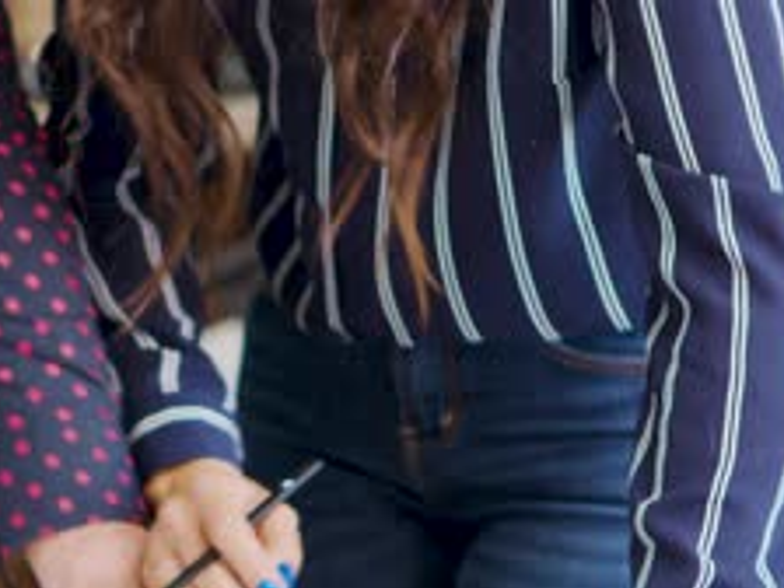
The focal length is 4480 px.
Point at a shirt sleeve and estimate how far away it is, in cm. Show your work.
Location: (124, 271)
Edge pixels: (57, 36), (194, 456)
Apparent size = √((194 - 57)² + (456 - 36)²) = 442 px
Real size ≈ 30.5 cm
Distance from the camera = focal length · real size / apparent size = 4480 · 30.5 / 442 = 309.1 cm
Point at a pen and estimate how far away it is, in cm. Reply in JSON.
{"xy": [253, 519], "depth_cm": 287.4}
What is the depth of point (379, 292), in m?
3.064
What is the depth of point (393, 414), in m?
3.104
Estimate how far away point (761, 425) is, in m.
2.777
